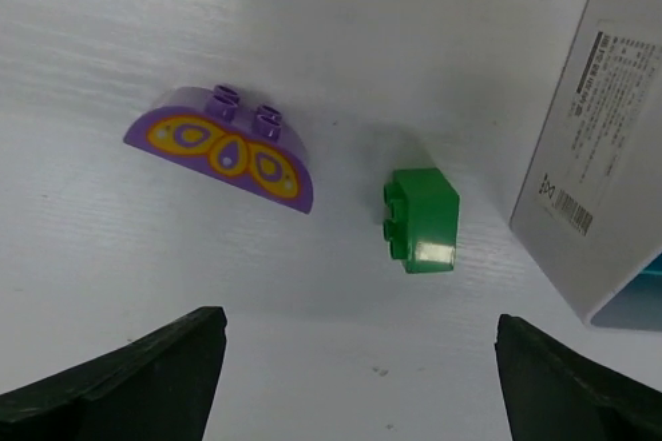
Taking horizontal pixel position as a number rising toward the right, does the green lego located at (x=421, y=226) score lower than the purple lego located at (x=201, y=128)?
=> no
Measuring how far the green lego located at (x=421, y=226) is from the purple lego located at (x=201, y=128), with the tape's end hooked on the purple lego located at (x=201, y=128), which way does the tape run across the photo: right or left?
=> right
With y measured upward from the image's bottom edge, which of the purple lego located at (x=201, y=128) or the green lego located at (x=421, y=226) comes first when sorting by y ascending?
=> the green lego
